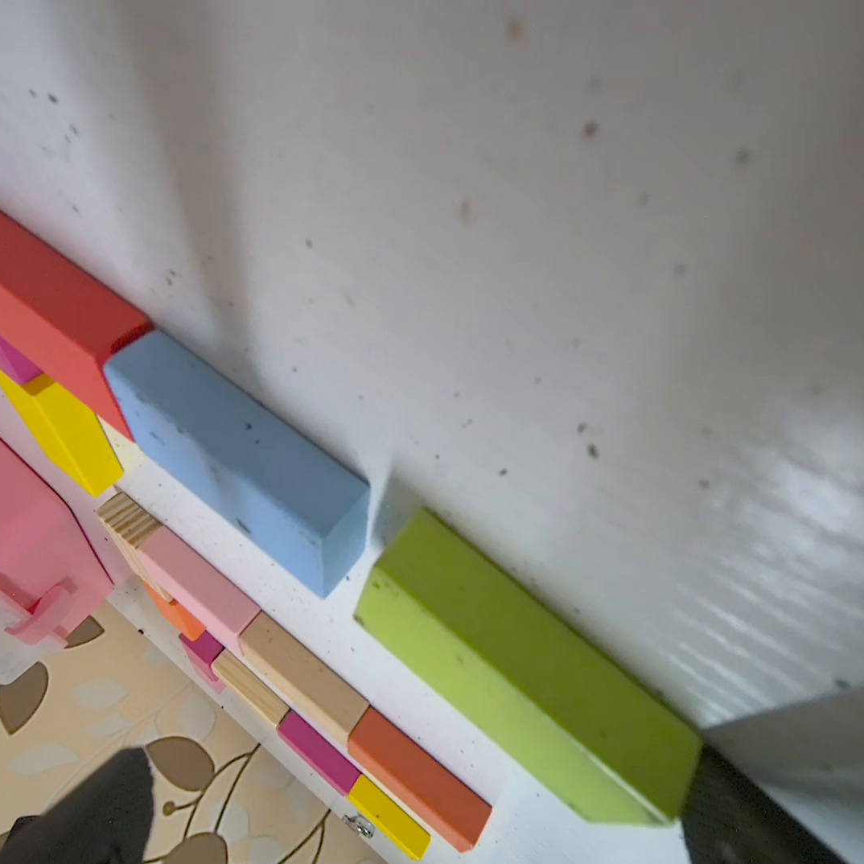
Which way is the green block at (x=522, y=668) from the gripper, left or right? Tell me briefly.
With the gripper as reference, the green block at (x=522, y=668) sits to the right.
